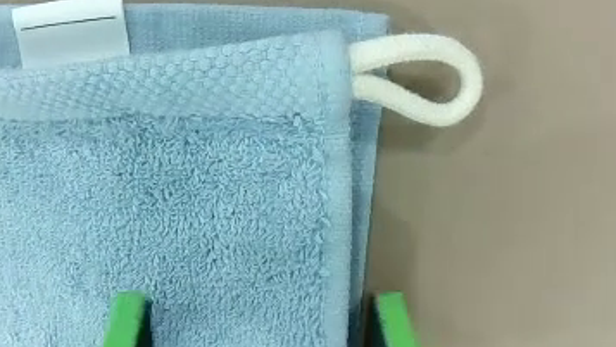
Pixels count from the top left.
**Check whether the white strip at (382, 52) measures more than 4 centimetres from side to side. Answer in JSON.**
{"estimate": false}

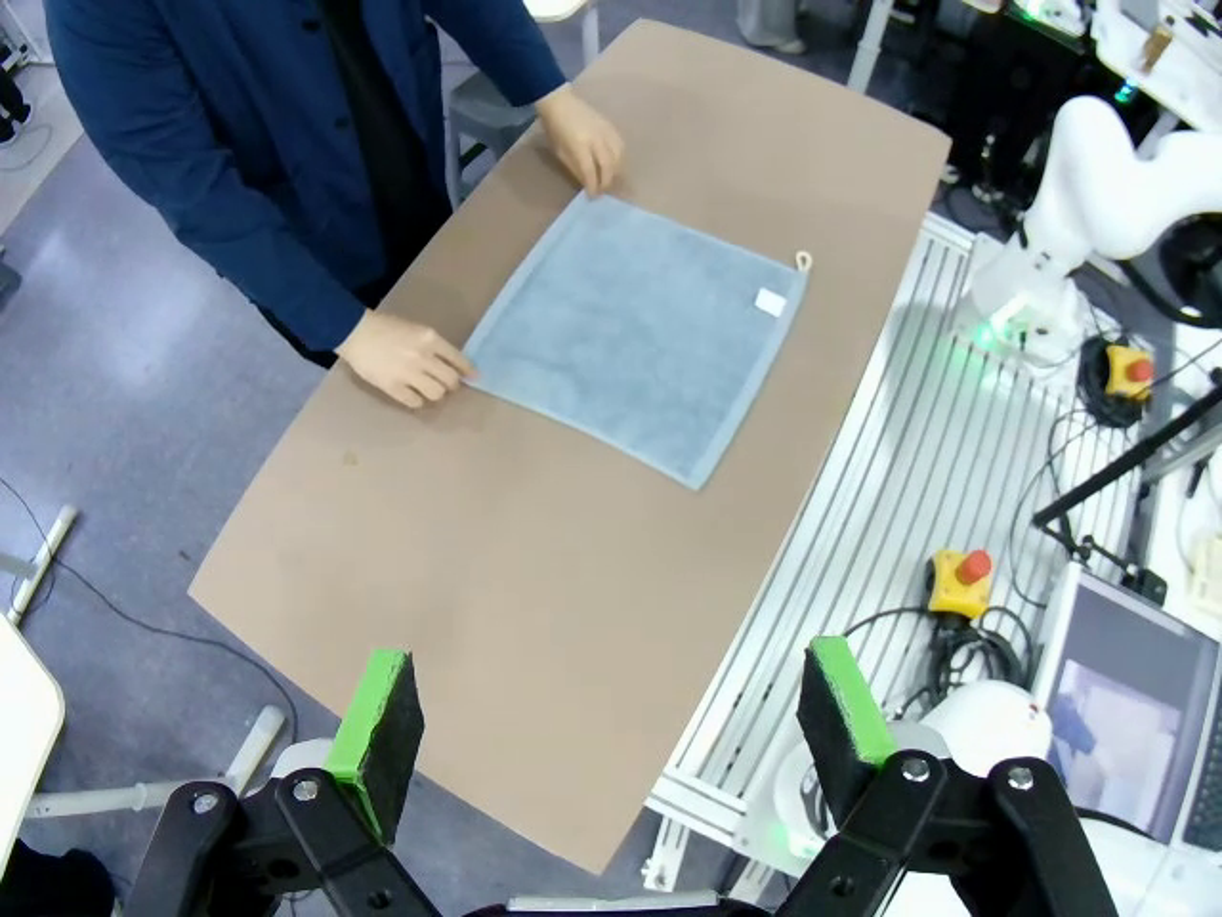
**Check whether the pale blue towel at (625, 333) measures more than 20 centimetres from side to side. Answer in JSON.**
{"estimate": true}

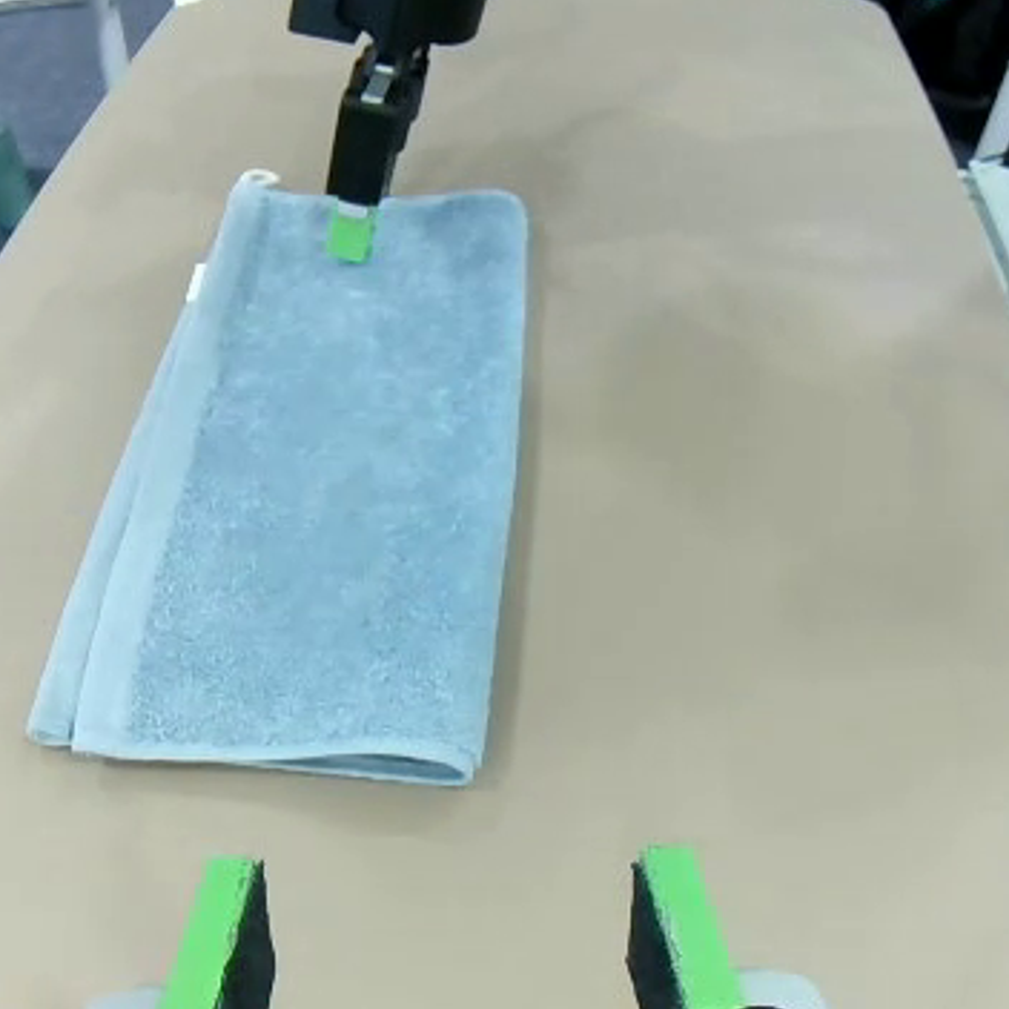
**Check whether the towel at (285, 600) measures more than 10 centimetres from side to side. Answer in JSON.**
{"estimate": true}

